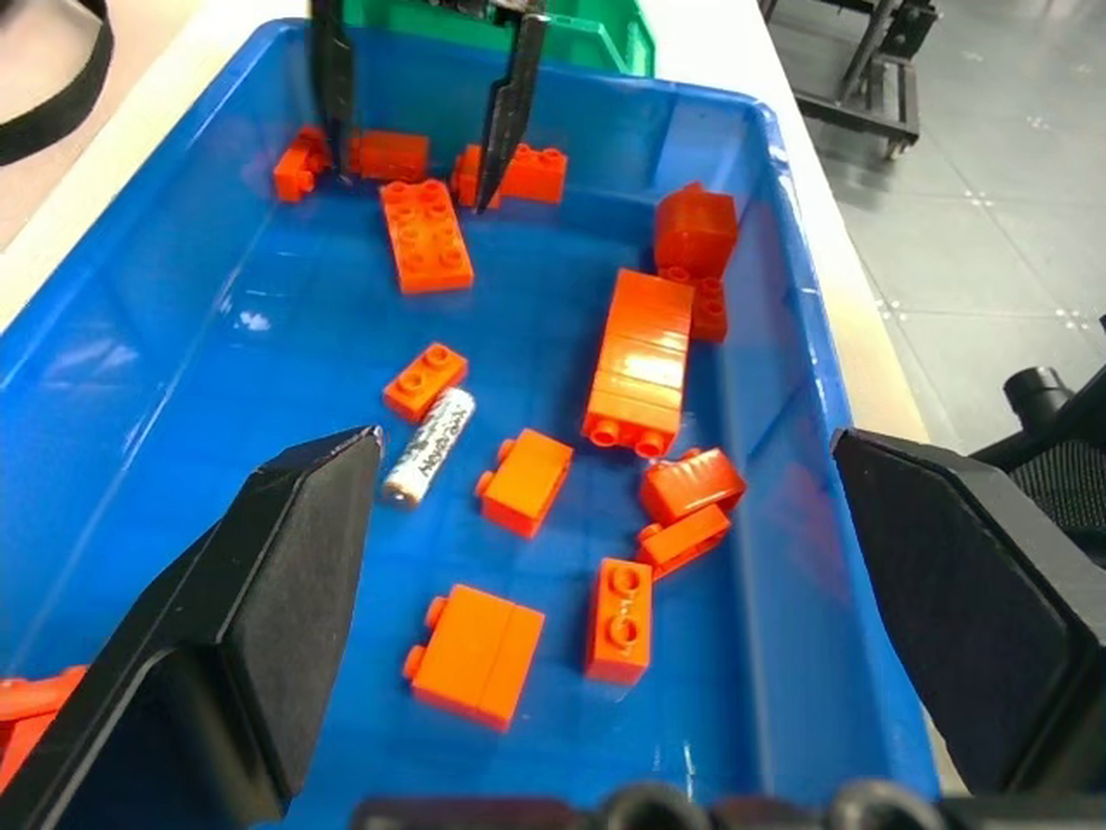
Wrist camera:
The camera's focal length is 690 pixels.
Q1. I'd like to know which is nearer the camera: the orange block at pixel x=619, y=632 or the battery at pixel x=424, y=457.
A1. The orange block

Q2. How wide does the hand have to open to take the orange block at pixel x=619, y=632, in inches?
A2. 0.6 inches

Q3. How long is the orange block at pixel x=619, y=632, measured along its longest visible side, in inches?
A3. 1.3 inches

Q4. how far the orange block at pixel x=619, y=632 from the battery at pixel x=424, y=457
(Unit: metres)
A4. 0.082 metres

